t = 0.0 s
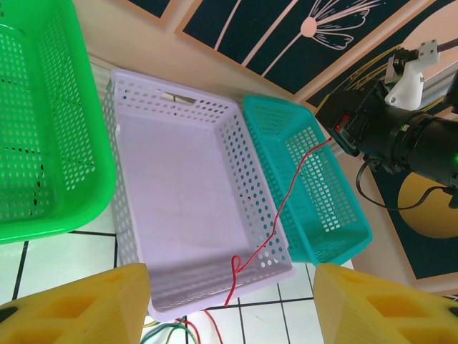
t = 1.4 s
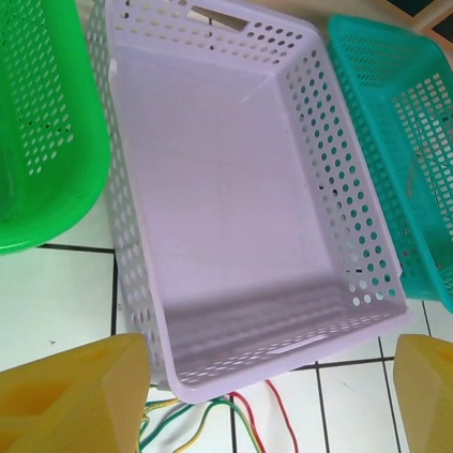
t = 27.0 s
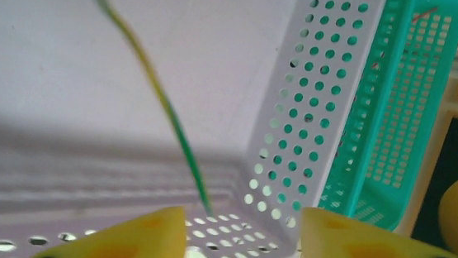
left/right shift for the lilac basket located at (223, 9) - 13 mm left.
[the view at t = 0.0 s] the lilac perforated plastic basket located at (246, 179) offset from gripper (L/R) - 31 mm right.
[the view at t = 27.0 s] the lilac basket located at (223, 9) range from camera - 246 mm.
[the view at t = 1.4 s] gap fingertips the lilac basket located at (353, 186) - 369 mm.
